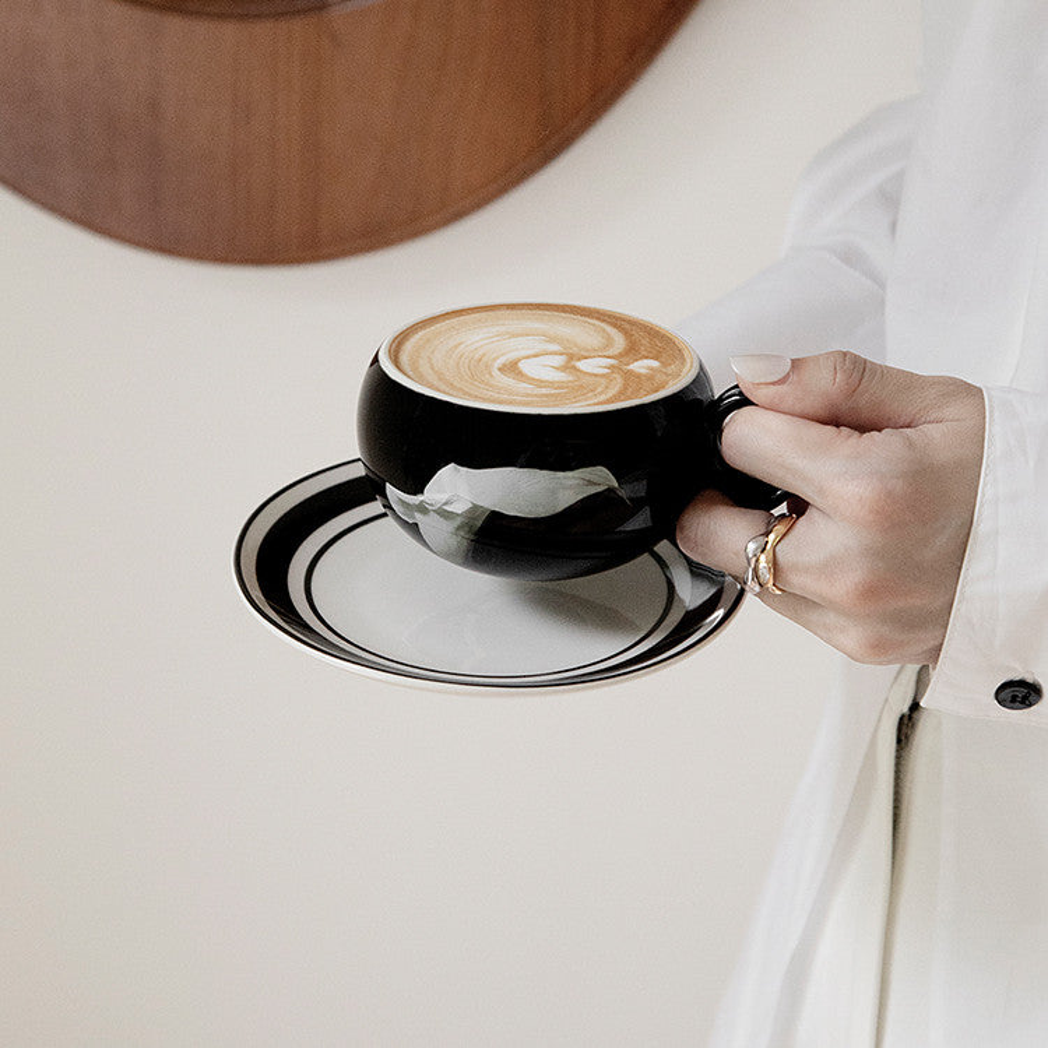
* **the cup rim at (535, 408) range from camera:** 55.1cm
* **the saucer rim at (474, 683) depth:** 52.8cm
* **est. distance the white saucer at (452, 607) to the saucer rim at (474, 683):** 6.0cm
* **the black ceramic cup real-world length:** 12.9cm
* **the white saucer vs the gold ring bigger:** the white saucer
